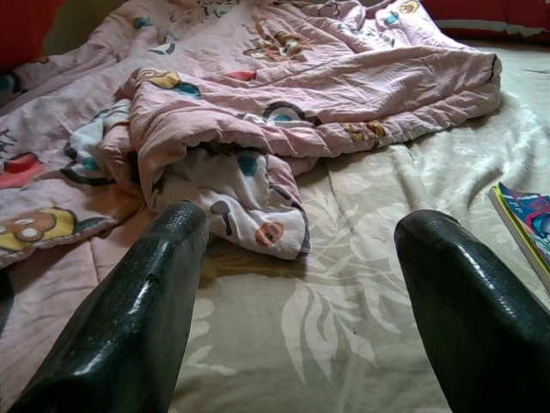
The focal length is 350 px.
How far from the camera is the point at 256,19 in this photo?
3.336 feet

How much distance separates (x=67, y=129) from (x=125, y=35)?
42.7 cm

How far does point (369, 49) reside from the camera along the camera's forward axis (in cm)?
76.7

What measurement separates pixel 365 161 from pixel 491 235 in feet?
0.60

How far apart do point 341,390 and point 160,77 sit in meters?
0.39

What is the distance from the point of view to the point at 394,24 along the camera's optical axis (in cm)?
94.7

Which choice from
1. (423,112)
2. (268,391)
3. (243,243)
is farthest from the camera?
(423,112)

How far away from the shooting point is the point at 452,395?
75 millimetres

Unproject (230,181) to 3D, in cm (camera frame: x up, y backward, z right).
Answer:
(2.5, -35.2, -4.8)

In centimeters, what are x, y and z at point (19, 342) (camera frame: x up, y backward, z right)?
(-9.4, -23.9, -18.0)

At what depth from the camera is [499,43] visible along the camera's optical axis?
0.96 metres

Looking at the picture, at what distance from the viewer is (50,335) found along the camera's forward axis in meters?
0.24

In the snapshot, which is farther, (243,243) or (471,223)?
(471,223)

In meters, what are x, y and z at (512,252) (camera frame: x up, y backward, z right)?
(-0.049, -0.362, 0.250)

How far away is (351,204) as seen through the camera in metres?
0.41

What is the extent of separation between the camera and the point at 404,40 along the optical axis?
878 mm

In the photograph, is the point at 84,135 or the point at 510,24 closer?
the point at 84,135

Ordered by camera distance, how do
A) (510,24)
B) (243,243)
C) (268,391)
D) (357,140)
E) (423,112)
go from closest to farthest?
(268,391) < (243,243) < (357,140) < (423,112) < (510,24)

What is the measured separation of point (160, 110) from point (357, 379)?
1.003ft

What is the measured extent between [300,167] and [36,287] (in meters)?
0.30

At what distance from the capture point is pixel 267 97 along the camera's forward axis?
1.593 ft

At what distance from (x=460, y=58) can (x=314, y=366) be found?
61.7cm

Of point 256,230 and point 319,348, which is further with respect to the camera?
point 256,230
